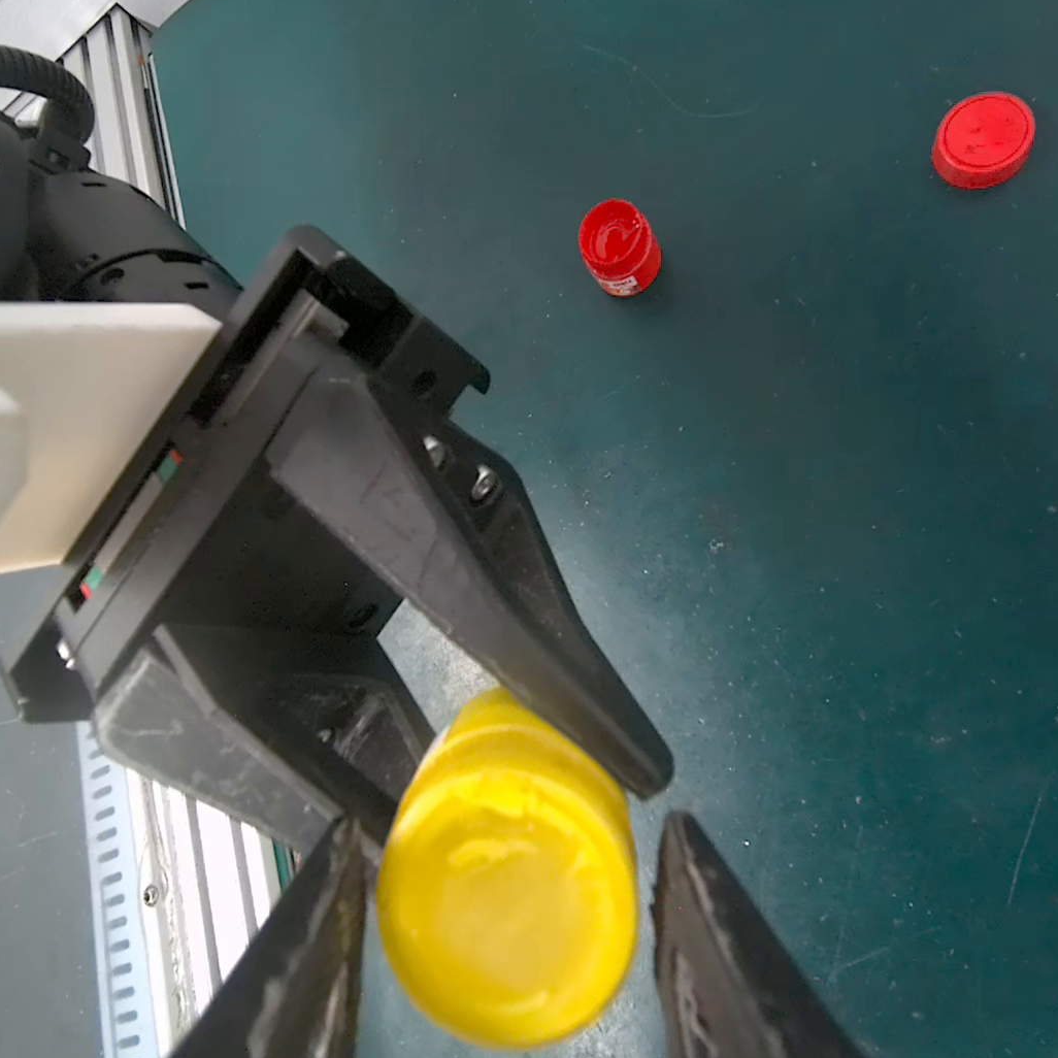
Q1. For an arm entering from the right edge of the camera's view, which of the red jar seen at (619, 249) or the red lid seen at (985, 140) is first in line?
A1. The red lid.

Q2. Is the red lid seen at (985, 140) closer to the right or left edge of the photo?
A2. Right.

